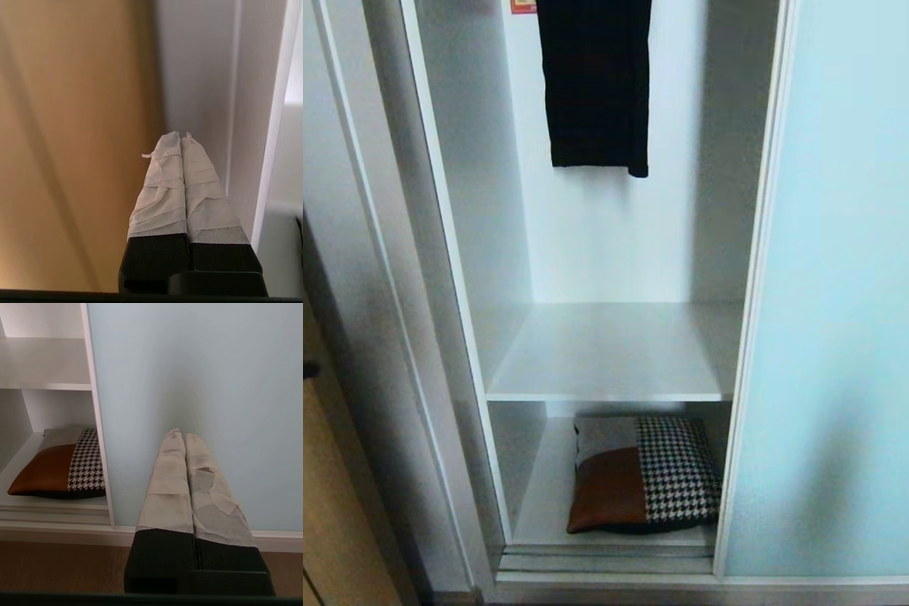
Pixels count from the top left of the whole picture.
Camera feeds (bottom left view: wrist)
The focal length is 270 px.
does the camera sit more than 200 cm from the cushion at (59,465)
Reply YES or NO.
NO.
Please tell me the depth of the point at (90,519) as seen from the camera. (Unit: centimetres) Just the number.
94.2
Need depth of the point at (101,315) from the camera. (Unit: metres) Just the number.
0.533
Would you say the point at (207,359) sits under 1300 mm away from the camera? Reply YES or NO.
YES.
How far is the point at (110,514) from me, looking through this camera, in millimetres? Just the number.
875
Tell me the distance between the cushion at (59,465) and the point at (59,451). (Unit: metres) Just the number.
0.080
